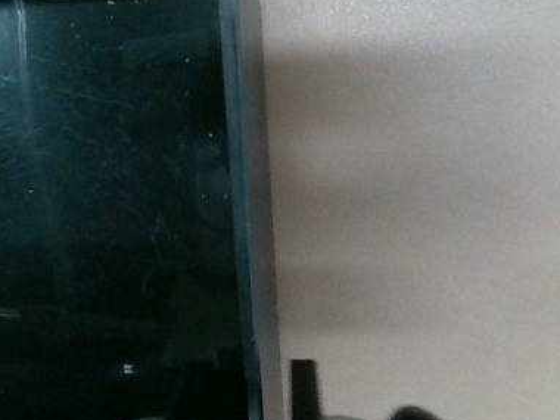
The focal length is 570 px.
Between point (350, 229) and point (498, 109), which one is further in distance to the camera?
point (350, 229)

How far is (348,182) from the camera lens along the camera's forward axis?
0.23m

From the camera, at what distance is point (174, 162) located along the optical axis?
9.13 inches

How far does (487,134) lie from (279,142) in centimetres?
8.0

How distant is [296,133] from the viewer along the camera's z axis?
22.3 centimetres

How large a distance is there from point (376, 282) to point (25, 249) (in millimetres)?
153

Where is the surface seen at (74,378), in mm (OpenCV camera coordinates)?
(-96, 78, 270)

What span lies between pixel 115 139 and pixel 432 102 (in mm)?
127

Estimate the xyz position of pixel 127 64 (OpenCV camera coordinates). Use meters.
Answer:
(-0.060, -0.057, 0.222)

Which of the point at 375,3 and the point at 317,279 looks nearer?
the point at 375,3

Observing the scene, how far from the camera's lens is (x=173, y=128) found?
0.748ft

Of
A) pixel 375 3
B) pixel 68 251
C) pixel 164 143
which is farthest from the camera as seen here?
pixel 68 251

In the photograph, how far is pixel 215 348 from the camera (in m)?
0.26

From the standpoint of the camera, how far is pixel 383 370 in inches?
9.96

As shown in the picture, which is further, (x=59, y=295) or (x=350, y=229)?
(x=59, y=295)

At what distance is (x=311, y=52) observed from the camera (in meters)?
0.21

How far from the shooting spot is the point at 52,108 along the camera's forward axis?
0.23 metres

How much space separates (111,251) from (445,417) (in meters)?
0.17

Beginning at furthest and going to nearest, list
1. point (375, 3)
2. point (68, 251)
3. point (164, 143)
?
point (68, 251)
point (164, 143)
point (375, 3)

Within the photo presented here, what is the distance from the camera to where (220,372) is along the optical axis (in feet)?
0.86

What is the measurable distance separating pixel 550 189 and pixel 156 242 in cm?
16.1

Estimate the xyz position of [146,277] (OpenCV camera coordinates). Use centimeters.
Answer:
(-5.8, 2.9, 25.0)

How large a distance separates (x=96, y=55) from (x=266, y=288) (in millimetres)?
122
